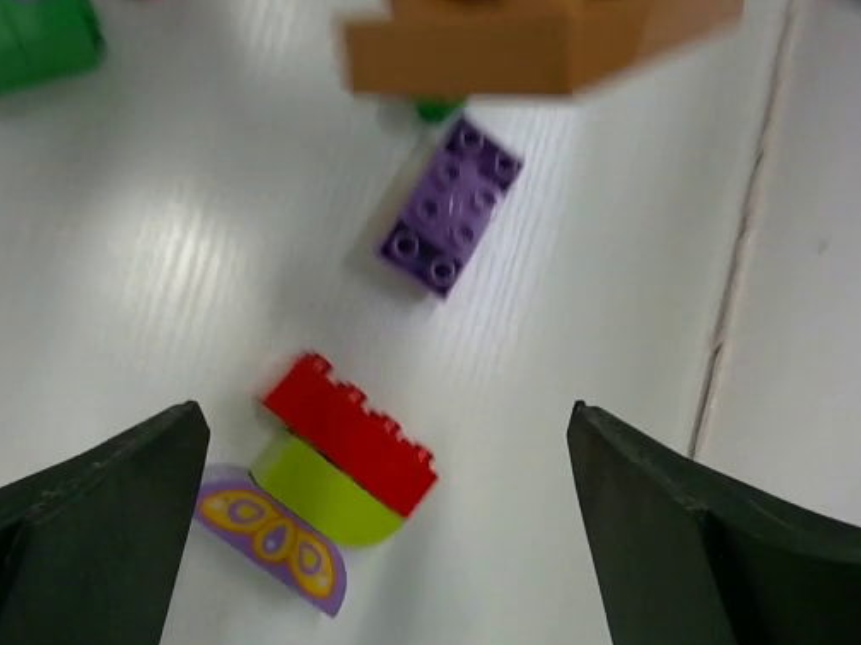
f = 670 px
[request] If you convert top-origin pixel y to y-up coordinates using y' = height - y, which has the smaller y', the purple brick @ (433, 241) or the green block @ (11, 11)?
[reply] the purple brick
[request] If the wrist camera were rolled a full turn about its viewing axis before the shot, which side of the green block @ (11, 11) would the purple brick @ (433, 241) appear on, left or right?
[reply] right
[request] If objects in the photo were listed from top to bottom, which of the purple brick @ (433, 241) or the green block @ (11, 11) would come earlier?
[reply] the green block
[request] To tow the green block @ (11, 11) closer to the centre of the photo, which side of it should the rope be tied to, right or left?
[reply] right
